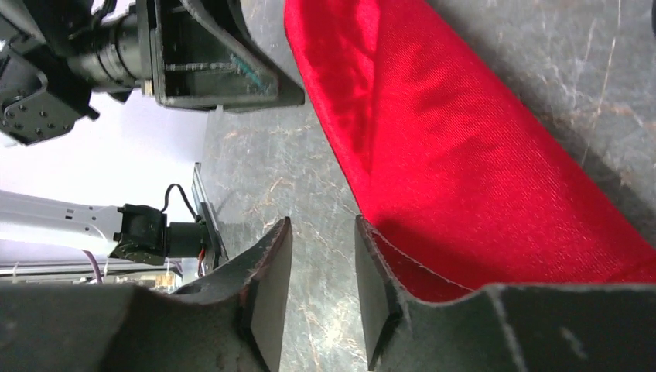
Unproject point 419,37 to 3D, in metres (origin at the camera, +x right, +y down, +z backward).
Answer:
(0.039, -0.062, -0.138)

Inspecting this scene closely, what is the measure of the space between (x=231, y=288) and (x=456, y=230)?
3.07 inches

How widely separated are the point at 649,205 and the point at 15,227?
590mm

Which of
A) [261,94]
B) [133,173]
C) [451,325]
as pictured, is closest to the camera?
[451,325]

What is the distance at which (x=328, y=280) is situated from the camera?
0.230 metres

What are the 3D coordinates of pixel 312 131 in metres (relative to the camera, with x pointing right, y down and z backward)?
(-0.011, -0.045, -0.269)

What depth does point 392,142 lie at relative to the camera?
14.2 cm

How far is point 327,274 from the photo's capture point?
0.756 feet

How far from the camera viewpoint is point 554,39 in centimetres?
11.2

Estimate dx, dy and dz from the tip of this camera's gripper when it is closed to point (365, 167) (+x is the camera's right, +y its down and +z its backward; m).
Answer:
(0.020, -0.026, -0.004)

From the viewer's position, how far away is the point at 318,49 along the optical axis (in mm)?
192

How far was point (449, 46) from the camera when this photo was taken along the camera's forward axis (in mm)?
130

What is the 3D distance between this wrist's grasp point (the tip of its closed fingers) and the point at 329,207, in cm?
8.7

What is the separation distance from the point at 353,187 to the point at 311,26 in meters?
0.106

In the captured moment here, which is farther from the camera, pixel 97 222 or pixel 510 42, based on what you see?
pixel 97 222

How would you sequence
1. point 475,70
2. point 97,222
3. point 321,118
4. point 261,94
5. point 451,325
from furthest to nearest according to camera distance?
point 97,222, point 261,94, point 321,118, point 475,70, point 451,325

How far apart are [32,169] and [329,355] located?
2.661 ft

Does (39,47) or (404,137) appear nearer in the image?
(404,137)

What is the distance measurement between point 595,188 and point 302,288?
209mm

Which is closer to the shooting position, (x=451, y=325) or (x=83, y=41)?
(x=451, y=325)

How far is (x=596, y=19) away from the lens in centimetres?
10.2

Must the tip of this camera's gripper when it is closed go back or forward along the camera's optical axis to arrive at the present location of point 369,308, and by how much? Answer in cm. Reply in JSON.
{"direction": "back", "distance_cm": 4.3}

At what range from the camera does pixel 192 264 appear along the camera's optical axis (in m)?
0.736

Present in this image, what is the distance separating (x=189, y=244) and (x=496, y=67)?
548mm

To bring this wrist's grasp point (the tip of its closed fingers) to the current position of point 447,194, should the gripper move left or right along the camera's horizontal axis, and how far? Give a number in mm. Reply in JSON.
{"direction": "right", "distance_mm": 45}

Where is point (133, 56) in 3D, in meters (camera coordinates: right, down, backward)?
(-0.148, -0.100, -0.254)

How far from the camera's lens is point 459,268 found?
11.2 cm
